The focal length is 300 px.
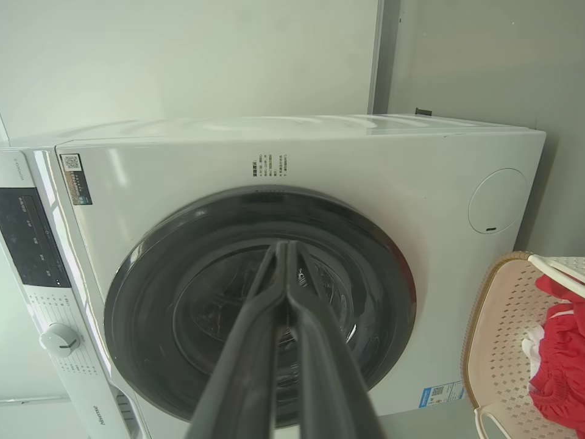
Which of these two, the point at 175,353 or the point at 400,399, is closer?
the point at 175,353

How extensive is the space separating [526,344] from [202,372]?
56.5 cm

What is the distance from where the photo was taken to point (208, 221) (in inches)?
16.54

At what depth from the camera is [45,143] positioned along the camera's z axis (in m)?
0.43

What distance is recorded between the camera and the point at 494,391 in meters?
0.47

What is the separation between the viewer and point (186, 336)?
0.52 metres

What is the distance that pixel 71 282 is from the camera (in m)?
0.49

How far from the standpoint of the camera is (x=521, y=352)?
47.1 cm

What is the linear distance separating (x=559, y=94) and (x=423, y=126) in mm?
216

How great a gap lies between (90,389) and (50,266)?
0.28 metres

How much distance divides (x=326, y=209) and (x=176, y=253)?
0.23 m

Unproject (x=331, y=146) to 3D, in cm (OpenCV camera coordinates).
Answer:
(5.6, -10.2, 42.5)

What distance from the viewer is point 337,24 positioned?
948 mm

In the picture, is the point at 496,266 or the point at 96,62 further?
the point at 96,62

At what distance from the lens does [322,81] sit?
1.00 metres

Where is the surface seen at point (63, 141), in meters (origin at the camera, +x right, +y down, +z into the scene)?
(-0.322, -0.110, 0.431)

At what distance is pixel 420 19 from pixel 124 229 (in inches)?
36.91

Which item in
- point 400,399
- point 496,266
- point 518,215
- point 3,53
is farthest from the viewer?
point 3,53

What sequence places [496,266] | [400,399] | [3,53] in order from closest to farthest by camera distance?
[496,266], [400,399], [3,53]

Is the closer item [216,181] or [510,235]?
[216,181]

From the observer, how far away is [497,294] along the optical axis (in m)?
0.43

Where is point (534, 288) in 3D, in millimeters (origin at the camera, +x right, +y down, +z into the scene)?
(363, 103, 422)

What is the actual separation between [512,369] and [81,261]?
0.72m
